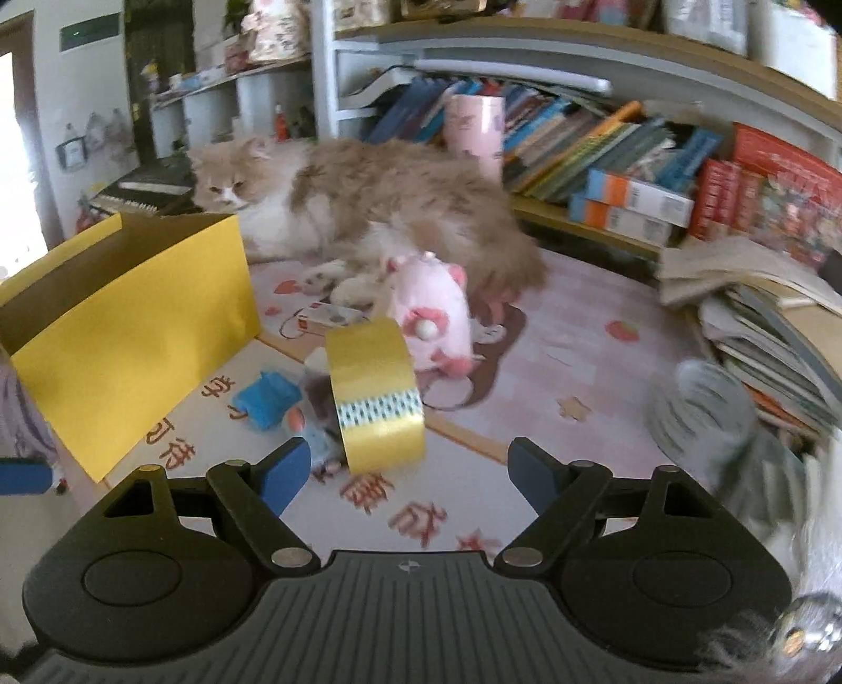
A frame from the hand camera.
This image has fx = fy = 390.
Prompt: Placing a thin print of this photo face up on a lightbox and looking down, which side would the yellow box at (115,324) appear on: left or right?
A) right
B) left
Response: B

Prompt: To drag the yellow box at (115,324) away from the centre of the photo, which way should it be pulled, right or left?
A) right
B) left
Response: B

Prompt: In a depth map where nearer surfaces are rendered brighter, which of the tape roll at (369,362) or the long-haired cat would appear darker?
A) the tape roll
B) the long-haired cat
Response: B

